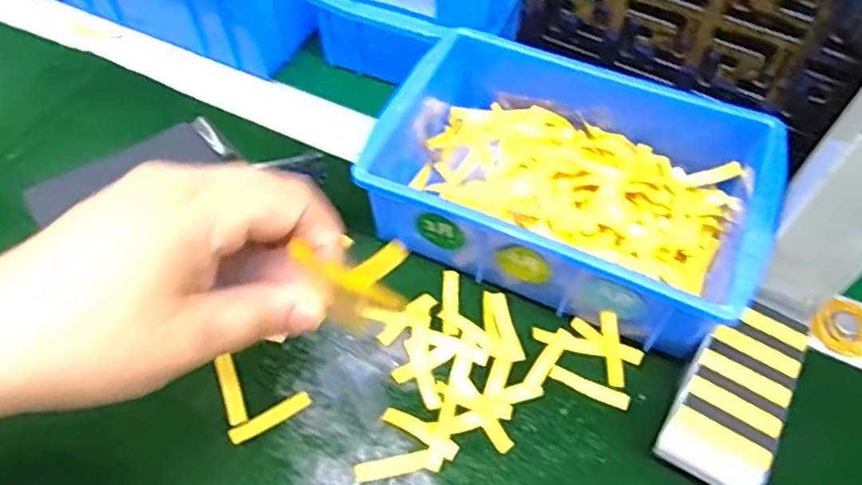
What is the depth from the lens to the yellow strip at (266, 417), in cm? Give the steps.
Edge pixels: (229, 440), (310, 396)
Real span parallel to the image plane ≈ 4.4 cm
Apparent span = √((310 − 229)² + (440 − 396)²) = 92 px
Focal length ≈ 630 px
Depth = focal length × real span ÷ apparent span = 630 × 4.4 ÷ 92 = 30.1 cm
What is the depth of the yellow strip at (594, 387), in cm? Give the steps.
Edge pixels: (550, 372), (629, 404)
Real span parallel to the image plane ≈ 4.3 cm
Apparent span = √((629 − 550)² + (404 − 372)²) = 85 px
Depth = focal length × real span ÷ apparent span = 630 × 4.3 ÷ 85 = 31.9 cm
